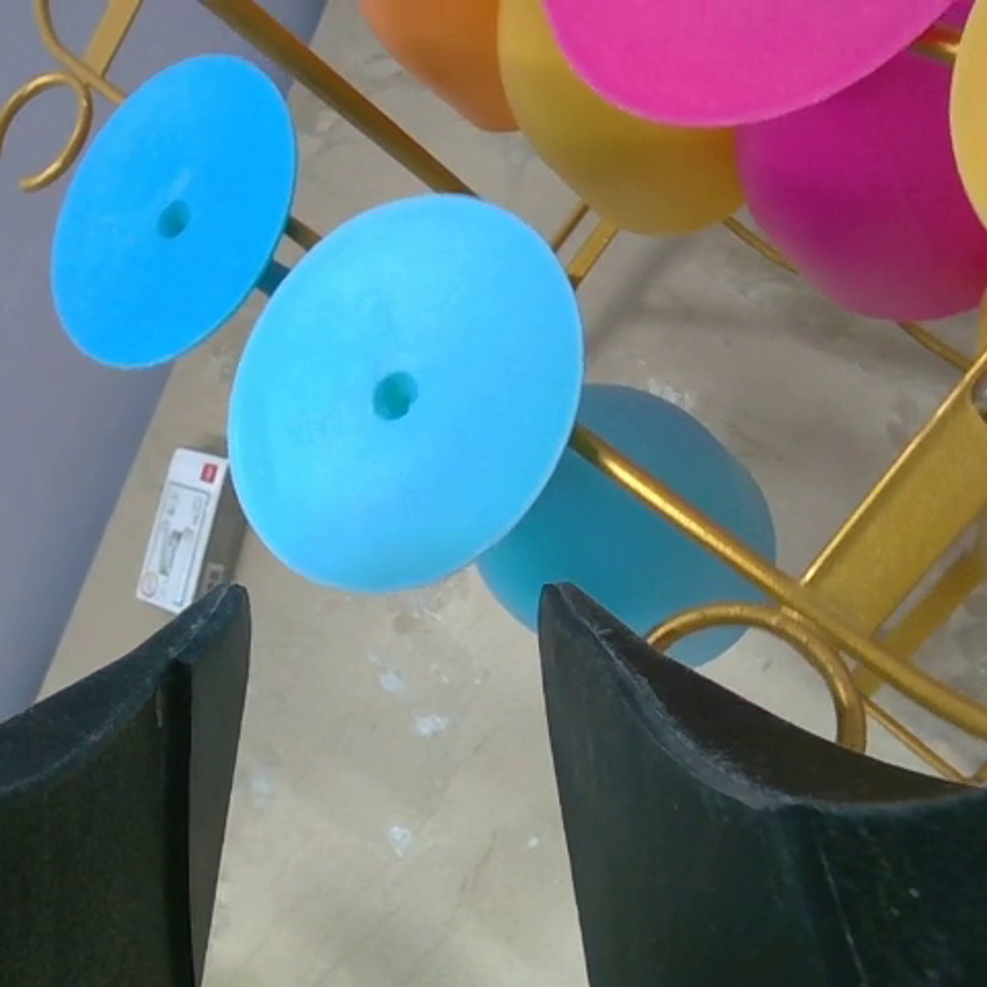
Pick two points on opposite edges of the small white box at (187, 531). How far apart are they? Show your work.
Physical size: about 6.3 cm
Edge pixels: (153, 522), (240, 546)
Size in pixels = sqrt((240 - 153)^2 + (546 - 522)^2) = 90 px
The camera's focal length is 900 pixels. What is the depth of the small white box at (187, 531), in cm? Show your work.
Distance = focal length * physical size / size in pixels = 900 * 6.3 / 90 = 63.0 cm
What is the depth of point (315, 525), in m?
0.164
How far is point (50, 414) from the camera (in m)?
0.657
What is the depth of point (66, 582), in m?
0.727
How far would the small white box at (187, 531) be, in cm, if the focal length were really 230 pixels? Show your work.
Distance = focal length * physical size / size in pixels = 230 * 6.3 / 90 = 16.1 cm
